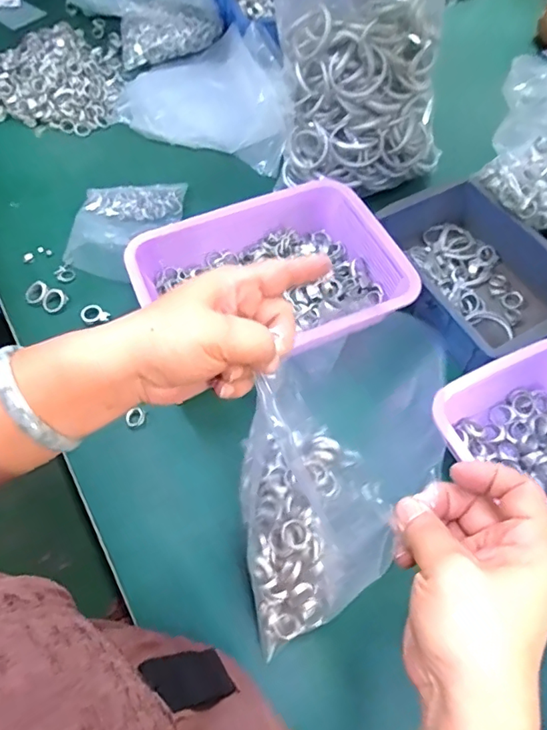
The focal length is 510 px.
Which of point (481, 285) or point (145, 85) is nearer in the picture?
point (481, 285)

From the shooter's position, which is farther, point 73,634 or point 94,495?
point 94,495

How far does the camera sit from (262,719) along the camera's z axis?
0.360m

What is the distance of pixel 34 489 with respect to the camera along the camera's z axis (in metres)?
0.461

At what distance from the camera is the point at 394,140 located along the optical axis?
2.210 ft

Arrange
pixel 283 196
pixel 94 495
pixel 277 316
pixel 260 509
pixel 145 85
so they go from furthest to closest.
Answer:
pixel 145 85 → pixel 283 196 → pixel 94 495 → pixel 260 509 → pixel 277 316

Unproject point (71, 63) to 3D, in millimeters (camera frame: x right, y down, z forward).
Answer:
(-337, -502, 849)

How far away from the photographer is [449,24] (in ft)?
3.281

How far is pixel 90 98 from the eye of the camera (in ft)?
2.779

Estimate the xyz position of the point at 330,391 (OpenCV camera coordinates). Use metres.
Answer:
(0.070, 0.032, 0.618)

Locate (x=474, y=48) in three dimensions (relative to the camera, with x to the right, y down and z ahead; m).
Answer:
(0.398, -0.626, 1.005)

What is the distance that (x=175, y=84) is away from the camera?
89.8cm

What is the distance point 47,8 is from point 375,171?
0.763 m

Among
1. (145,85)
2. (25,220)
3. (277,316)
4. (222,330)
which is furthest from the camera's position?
(145,85)

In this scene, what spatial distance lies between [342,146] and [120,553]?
1.863 feet

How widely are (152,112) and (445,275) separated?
0.553 metres

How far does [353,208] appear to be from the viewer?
67.0cm

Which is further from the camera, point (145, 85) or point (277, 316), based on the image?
point (145, 85)

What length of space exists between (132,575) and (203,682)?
248 mm

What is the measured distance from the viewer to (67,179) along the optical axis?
768 millimetres

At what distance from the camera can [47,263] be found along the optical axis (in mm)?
695

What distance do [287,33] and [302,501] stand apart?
583 millimetres
